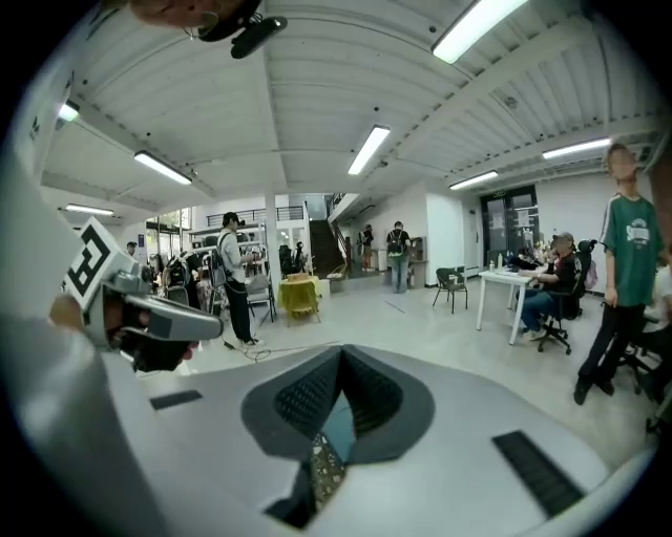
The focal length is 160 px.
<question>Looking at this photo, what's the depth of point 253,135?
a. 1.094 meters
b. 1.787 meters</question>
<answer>b</answer>
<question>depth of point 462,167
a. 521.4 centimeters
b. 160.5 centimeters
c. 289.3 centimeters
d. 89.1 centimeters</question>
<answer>c</answer>
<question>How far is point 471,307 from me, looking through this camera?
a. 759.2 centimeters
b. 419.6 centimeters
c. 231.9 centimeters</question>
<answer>c</answer>
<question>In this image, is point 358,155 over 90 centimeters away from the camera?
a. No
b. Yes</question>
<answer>b</answer>
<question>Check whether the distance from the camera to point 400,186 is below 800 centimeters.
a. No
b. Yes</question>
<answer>b</answer>
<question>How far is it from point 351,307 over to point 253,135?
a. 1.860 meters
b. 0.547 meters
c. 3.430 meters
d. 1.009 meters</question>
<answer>c</answer>
